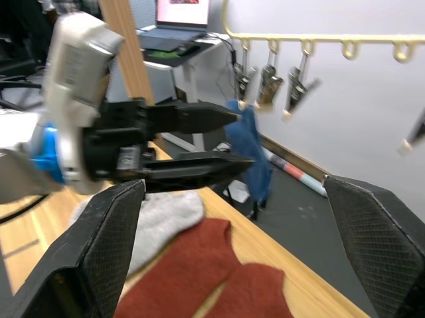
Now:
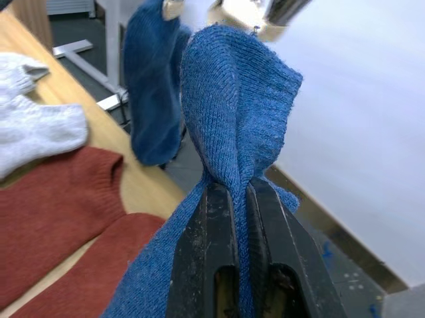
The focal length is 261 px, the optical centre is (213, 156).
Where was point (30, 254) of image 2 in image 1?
[187, 295]
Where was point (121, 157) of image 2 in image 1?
[228, 222]
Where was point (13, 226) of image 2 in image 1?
[174, 277]
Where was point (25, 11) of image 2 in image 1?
hidden
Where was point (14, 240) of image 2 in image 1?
[177, 286]
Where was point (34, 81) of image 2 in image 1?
hidden
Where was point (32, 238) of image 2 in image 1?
[186, 285]
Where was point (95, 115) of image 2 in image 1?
[205, 194]
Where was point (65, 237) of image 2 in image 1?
[205, 283]
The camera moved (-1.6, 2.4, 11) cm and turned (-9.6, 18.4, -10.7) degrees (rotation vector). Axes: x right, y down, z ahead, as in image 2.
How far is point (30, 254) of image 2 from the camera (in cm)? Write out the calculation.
Match in image 1: (187, 295)
Lens distortion: small
Without the rotation = (187, 295) rotated by (9.6, -18.4, 10.7) degrees = (79, 239)
Shift in x = 79 - 30 = 49 px
Pixels from centre = 79 - 213 = -134 px
Depth = (focal length × move right - pixels from centre × move ahead) / shift = (261 × (-1.6) - (-134) × 11) / 49 = (-417.6 - (-1474)) / 49 = 1056.4 / 49 = 21.6 cm
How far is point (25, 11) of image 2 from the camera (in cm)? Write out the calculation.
Match in image 1: hidden, so can't triangulate
Depth ≈ 39.8 cm
